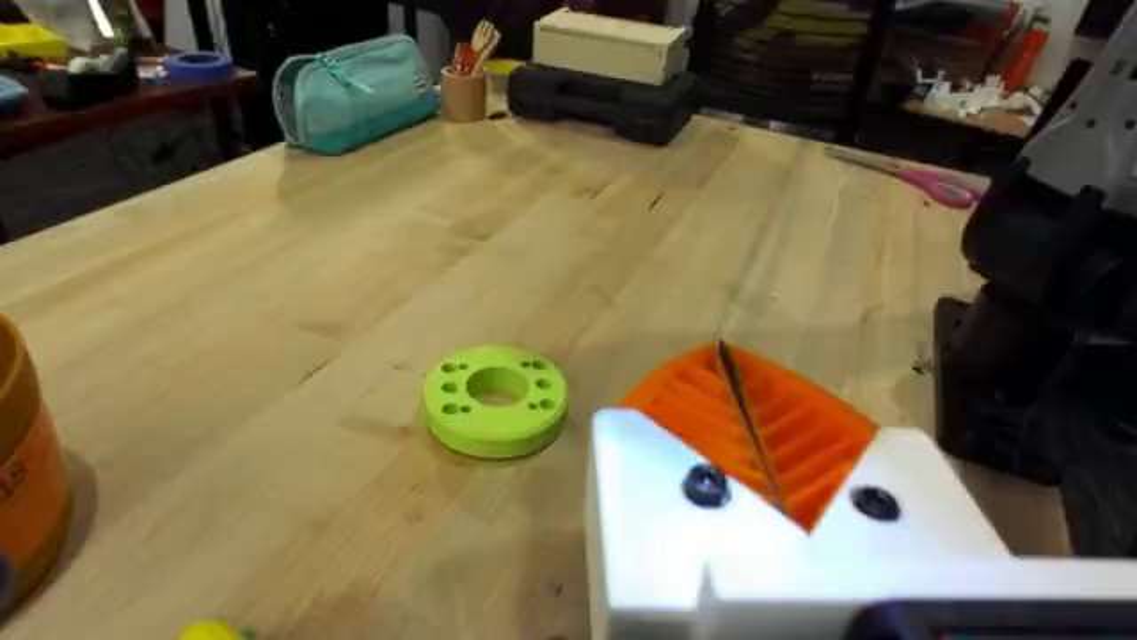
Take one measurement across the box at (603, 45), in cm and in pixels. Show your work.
Real span ~ 22.1 cm
Opposite edges: (534, 36), (688, 58)
Span in pixels = sqrt((688 - 534)**2 + (58 - 36)**2) = 156 px
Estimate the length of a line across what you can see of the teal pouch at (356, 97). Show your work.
Real span ~ 12.3 cm
Opposite edges: (341, 46), (370, 141)
Span in pixels = sqrt((370 - 341)**2 + (141 - 46)**2) = 99 px
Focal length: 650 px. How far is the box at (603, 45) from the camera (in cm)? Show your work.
Depth = focal length * real span / span in pixels = 650 * 22.1 / 156 = 92.1 cm
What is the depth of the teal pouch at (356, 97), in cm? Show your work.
Depth = focal length * real span / span in pixels = 650 * 12.3 / 99 = 80.8 cm
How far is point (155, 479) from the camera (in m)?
0.35
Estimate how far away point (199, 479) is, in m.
0.35
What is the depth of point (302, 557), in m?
0.32
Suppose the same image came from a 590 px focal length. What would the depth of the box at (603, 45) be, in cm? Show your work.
Depth = focal length * real span / span in pixels = 590 * 22.1 / 156 = 83.6 cm
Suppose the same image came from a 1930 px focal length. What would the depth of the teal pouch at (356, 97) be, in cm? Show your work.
Depth = focal length * real span / span in pixels = 1930 * 12.3 / 99 = 239.8 cm
